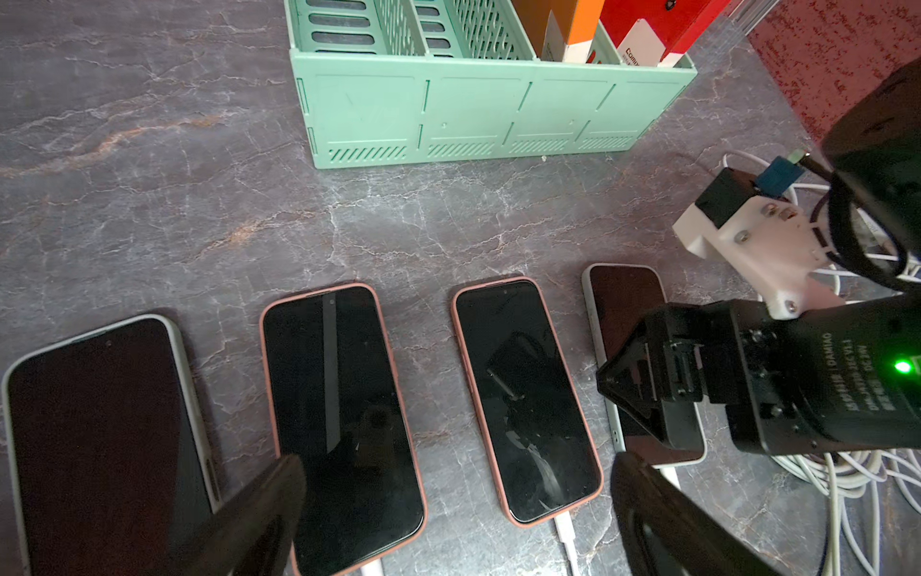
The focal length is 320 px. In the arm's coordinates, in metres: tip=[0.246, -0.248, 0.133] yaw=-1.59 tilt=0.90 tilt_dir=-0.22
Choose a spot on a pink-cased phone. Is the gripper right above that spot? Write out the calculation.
Pink-cased phone: at (468, 368)
Going straight down, the gripper lands at: (411, 450)
Offset right in the image ≈ 0.037 m
Offset up in the image ≈ 0.047 m
Image right, in the arm's axes = (cos(yaw), sin(yaw)) = (cos(-1.59), sin(-1.59)) = (-0.019, -1.000)
Image up, in the arm's axes = (-sin(yaw), cos(yaw)) = (1.000, -0.019)
Move = offset right × image right + offset up × image up = 0.037 × (-0.019, -1.000) + 0.047 × (1.000, -0.019) = (0.046, -0.038) m
Goal = tip + move = (0.246, -0.248) + (0.046, -0.038) = (0.292, -0.286) m
Distance to move = √(0.046² + (-0.038)²) = 0.060 m
Lined up (within 0.02 m)? 0.060 ≥ 0.02, so no
